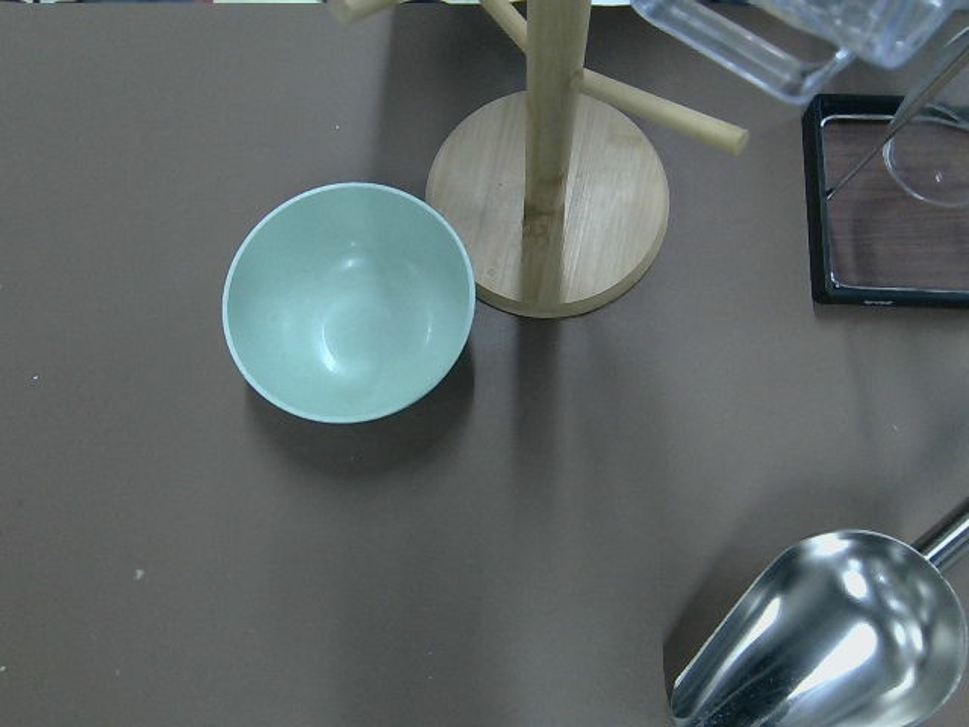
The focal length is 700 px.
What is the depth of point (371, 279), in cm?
42.5
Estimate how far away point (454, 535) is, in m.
0.40
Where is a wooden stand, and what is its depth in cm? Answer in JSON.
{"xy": [551, 197], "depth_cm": 40.7}
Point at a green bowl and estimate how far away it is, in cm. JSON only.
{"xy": [350, 300], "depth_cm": 42.5}
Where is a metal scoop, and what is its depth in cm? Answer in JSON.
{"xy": [825, 635], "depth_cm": 36.0}
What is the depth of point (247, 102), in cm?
47.4
